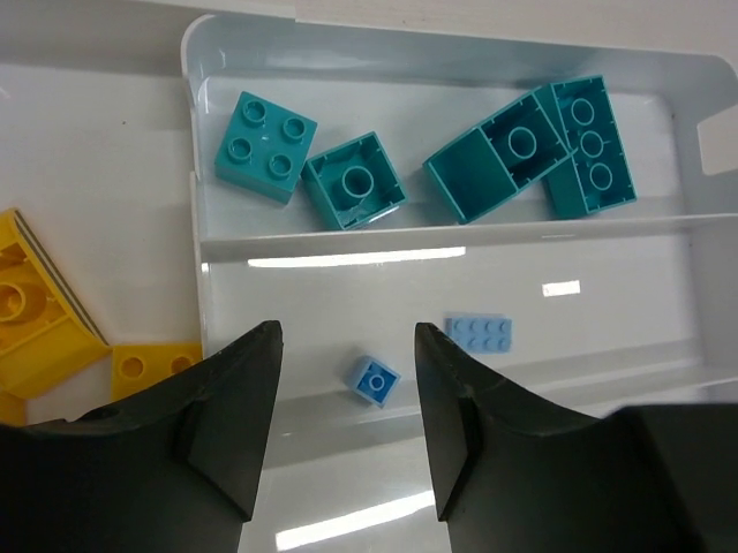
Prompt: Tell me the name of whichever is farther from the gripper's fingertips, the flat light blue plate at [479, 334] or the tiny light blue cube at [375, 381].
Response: The flat light blue plate.

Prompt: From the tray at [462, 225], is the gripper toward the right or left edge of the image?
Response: Left.

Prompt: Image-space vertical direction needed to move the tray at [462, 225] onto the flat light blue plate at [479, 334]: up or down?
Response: Down.

